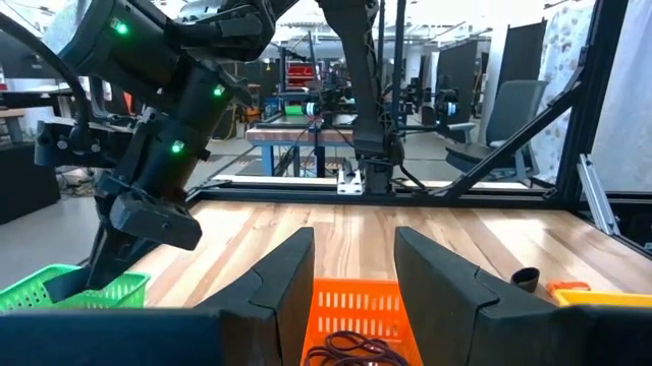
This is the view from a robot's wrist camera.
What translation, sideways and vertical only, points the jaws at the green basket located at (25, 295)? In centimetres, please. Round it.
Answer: left by 29 / down by 14
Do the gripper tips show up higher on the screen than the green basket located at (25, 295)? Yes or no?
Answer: yes
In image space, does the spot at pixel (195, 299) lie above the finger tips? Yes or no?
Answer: no
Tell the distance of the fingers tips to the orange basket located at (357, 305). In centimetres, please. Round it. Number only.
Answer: 22
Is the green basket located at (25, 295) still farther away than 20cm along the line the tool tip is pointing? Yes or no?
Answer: no
